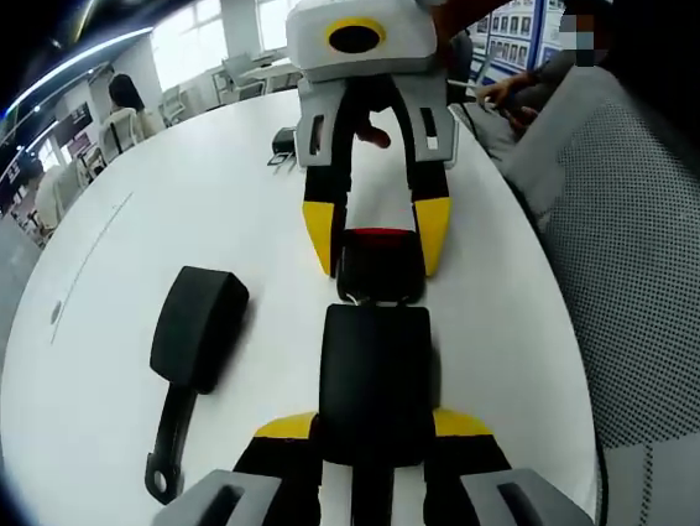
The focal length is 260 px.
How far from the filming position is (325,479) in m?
0.10

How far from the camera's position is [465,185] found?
23.1 centimetres

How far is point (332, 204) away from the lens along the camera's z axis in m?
0.15

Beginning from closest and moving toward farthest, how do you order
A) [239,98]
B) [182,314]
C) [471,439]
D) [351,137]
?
1. [471,439]
2. [182,314]
3. [351,137]
4. [239,98]

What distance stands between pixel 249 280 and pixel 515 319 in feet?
0.60

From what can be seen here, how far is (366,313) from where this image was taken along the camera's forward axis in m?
0.11

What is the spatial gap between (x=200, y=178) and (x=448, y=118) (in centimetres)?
30.6

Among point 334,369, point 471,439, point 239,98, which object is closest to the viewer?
point 471,439

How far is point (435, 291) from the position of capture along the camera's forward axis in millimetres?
158

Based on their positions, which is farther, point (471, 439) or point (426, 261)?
point (426, 261)

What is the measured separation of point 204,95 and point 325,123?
4928mm

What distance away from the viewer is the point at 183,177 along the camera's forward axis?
0.31 meters

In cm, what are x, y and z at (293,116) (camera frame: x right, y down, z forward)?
(-10.2, -25.9, 40.6)

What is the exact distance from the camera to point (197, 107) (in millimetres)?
3310

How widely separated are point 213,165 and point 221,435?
33.5 cm

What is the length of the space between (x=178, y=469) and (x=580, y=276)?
1.027ft

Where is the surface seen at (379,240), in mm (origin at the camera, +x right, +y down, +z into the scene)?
(17, -13, 156)

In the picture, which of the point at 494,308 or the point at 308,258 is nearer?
the point at 494,308

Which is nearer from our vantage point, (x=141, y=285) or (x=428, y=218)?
(x=428, y=218)

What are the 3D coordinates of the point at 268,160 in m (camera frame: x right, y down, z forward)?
(-0.101, -0.128, 0.296)

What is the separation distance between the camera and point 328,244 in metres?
0.16

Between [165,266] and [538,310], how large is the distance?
1.000 feet

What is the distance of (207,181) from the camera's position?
0.29 metres
